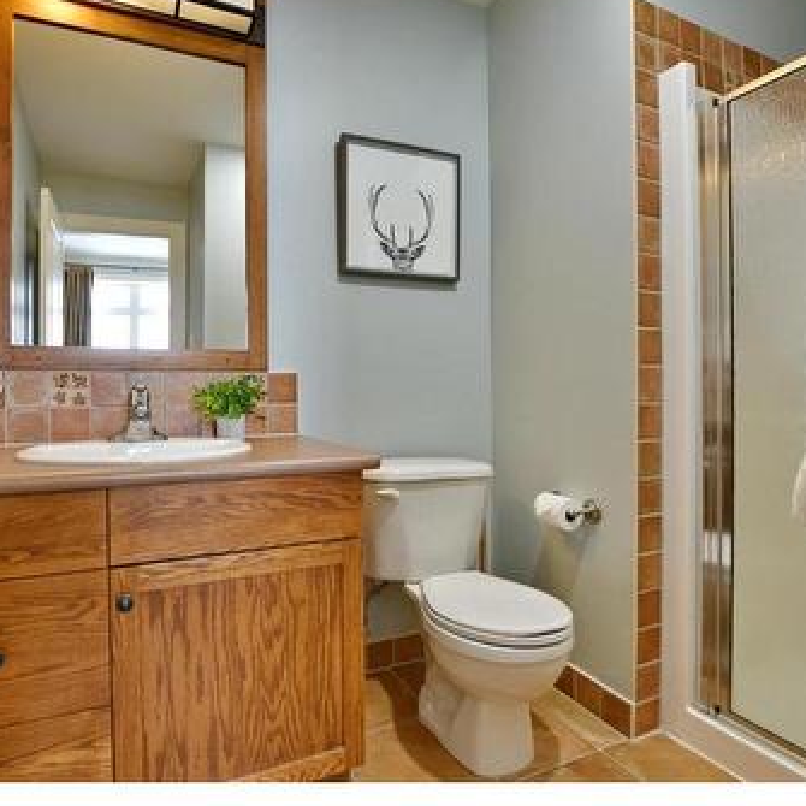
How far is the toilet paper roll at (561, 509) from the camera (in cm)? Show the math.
Edge pixels: (533, 501), (584, 520)
Physical span: about 16.1 cm
Span in the image = sqrt((584 - 533)^2 + (520 - 501)^2) = 54 px
Focal length: about 500 px
Distance from the camera = focal length * physical span / span in the image = 500 * 16.1 / 54 = 149.1 cm
